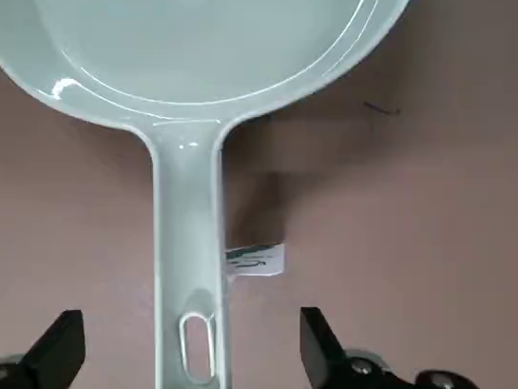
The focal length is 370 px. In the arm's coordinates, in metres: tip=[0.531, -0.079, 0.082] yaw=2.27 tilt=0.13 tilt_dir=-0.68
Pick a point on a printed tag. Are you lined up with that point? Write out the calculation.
Printed tag: at (255, 261)
Spot straight below the gripper: (194, 316)
Error right in the picture ≈ 0.023 m
Error up in the picture ≈ -0.001 m
Picture right, in the arm's axes = (cos(yaw), sin(yaw)) = (cos(2.27), sin(2.27)) = (-0.644, 0.765)
Picture up, in the arm's axes = (-sin(yaw), cos(yaw)) = (-0.765, -0.644)
Move = error right * picture right + error up * picture up = 0.023 * (-0.644, 0.765) + (-0.001) * (-0.765, -0.644) = (-0.014, 0.018) m
Target = tip + move = (0.531, -0.079) + (-0.014, 0.018) = (0.517, -0.061) m
Length of the move = sqrt((-0.014)^2 + 0.018^2) = 0.023 m
Lined up (within 0.02 m)? 0.023 >= 0.02, so no
